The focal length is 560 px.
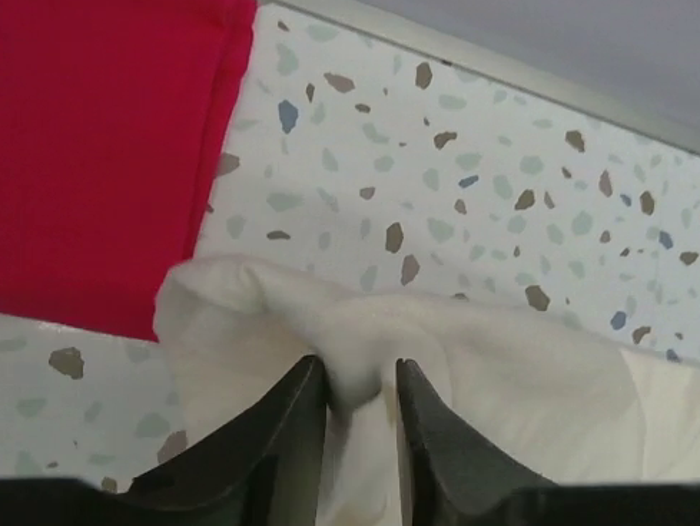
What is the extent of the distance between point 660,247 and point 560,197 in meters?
0.096

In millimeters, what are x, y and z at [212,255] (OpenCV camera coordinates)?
(-80, -4, 335)

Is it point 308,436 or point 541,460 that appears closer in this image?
point 308,436

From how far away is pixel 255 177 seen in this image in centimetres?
35.0

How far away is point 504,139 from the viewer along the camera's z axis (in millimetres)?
398

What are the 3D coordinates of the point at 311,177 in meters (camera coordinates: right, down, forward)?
(-0.024, -0.054, 0.358)

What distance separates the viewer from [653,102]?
1.420 feet

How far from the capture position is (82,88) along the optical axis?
31.3 cm

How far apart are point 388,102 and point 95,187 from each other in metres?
0.190

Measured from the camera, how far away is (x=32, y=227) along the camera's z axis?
29.7 centimetres

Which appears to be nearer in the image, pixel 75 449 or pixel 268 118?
pixel 75 449

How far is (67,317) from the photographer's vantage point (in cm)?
30.3

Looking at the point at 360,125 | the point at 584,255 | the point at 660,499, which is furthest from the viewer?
the point at 584,255

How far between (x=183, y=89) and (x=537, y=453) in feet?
1.015

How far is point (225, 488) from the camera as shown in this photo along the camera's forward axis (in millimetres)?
67

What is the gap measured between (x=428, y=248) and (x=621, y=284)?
15.7 centimetres

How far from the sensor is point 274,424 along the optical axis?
0.314 feet

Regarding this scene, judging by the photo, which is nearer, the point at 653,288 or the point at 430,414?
the point at 430,414

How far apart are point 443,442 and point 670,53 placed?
401mm

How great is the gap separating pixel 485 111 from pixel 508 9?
0.068m

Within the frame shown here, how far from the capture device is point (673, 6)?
337 millimetres

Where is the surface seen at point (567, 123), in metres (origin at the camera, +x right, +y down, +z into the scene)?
(0.166, -0.106, 0.415)

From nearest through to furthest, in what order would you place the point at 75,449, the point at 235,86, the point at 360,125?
the point at 75,449 < the point at 235,86 < the point at 360,125
